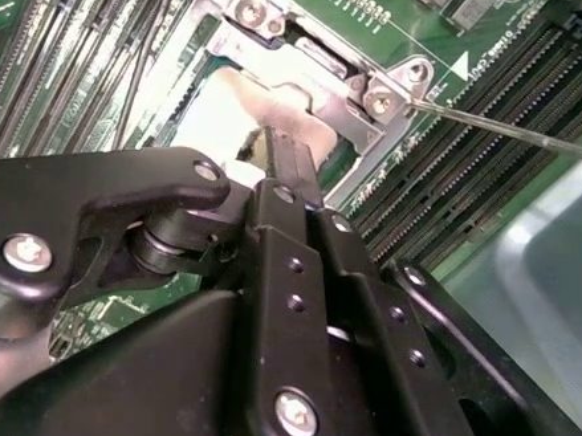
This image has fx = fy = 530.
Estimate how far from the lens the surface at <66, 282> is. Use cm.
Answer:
7.1 cm
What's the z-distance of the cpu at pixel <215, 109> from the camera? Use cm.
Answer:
15.1 cm
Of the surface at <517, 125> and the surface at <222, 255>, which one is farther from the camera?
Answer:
the surface at <517, 125>
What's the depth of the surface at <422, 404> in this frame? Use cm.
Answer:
7.9 cm
